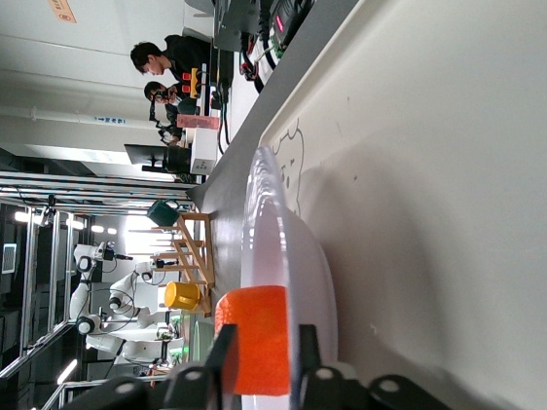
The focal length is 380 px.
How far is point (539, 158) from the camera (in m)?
0.10
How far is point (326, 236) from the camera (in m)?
0.24
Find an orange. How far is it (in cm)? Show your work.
Position in the image: (253, 339)
Opposite edges: (250, 288), (253, 395)
Size in pixels = sqrt((253 - 250)^2 + (395 - 288)^2) = 107 px
Actual size: about 5.8 cm
Distance from the camera = focal length * actual size / size in pixels = 380 * 5.8 / 107 = 20.6 cm
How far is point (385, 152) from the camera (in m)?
0.17
